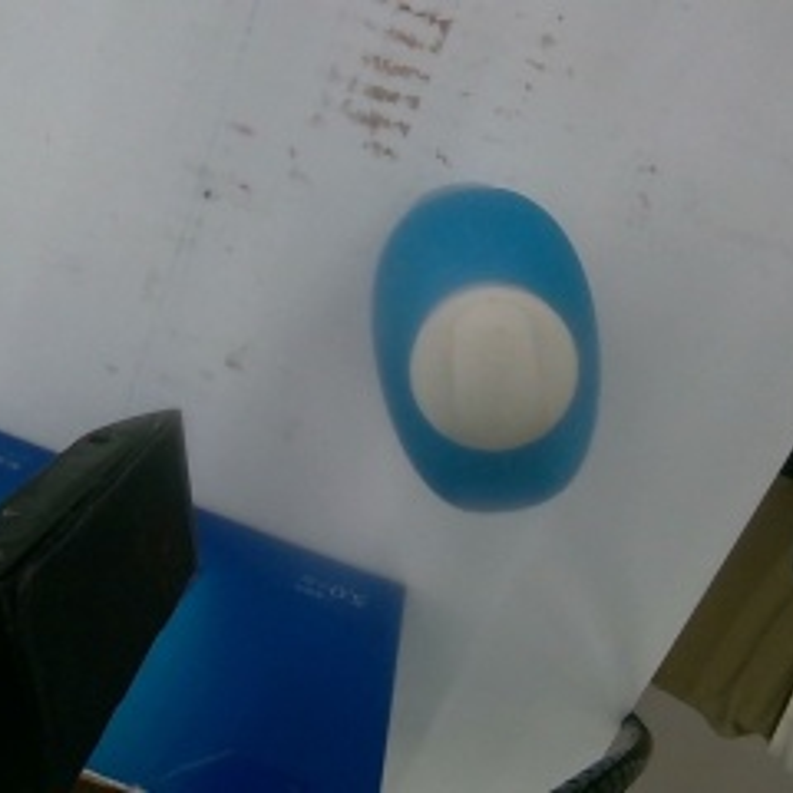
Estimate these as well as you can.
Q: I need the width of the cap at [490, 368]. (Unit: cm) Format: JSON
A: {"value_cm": 3.1}
